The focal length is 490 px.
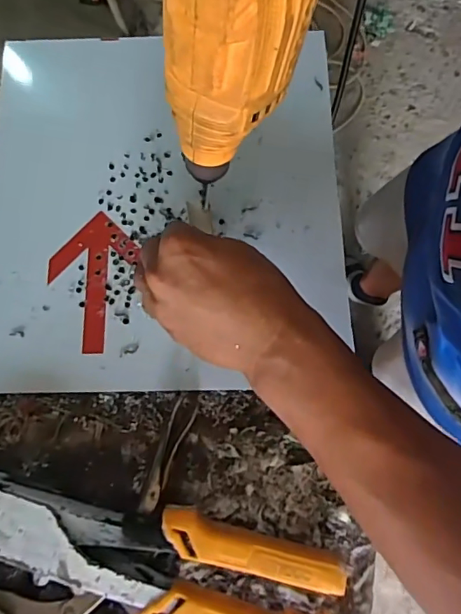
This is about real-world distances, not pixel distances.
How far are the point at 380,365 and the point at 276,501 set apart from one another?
45.1cm

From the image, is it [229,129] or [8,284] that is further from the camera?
[8,284]

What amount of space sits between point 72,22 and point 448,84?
3.854 feet

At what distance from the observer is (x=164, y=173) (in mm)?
389

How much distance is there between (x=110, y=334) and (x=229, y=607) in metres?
0.185

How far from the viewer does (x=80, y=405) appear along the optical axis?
37.5cm

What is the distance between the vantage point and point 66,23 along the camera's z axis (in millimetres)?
1445

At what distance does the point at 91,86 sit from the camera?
1.295 feet

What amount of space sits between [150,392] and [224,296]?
12.4 cm

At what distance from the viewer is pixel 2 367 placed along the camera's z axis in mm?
377

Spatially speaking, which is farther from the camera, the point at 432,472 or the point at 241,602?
the point at 241,602

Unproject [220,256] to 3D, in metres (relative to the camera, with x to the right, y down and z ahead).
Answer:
(-0.006, -0.033, 0.290)

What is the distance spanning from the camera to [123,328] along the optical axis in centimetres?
37.7

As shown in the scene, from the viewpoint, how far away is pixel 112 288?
0.381 metres

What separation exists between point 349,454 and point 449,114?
135.3 cm

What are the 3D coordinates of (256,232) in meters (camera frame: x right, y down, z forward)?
(0.020, -0.062, 0.382)

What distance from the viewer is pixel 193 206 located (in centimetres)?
38.4

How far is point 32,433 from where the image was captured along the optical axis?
364 millimetres

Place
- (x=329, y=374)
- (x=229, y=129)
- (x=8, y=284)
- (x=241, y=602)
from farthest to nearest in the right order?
(x=8, y=284), (x=241, y=602), (x=329, y=374), (x=229, y=129)

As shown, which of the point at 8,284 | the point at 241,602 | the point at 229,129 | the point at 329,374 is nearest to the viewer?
the point at 229,129

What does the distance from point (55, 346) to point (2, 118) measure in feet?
0.653

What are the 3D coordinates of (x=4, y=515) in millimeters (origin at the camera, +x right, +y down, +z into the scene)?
(-140, 124, 332)

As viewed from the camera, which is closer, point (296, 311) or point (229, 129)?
point (229, 129)
